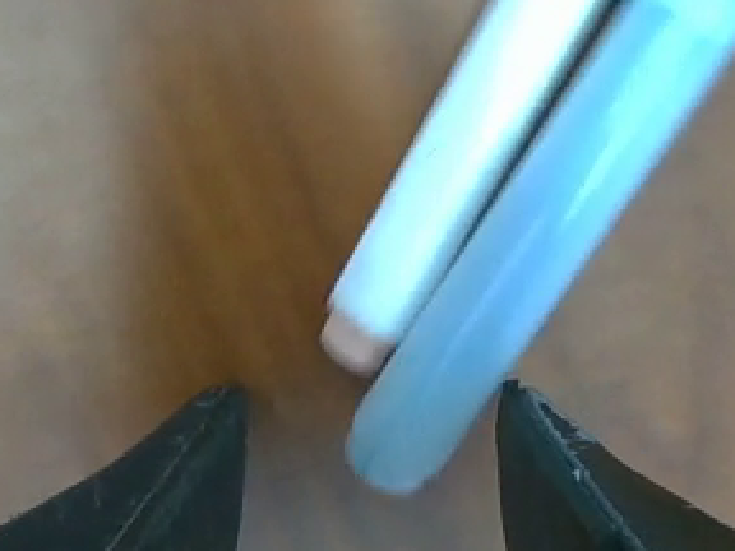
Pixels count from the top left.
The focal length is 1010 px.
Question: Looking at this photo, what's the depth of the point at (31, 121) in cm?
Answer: 13.6cm.

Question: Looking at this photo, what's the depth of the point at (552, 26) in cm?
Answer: 13.5cm.

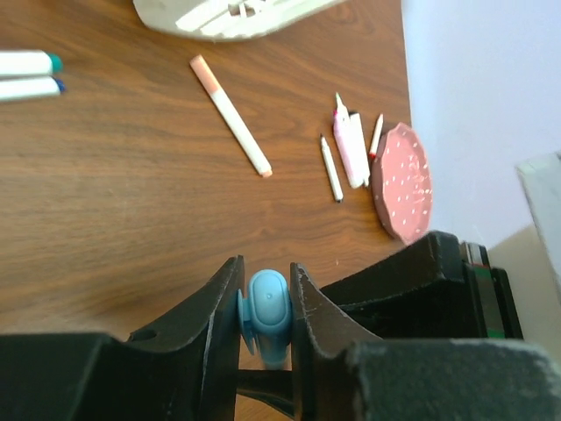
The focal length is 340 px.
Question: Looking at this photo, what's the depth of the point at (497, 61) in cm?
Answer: 59.1cm.

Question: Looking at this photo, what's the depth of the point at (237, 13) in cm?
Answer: 25.0cm.

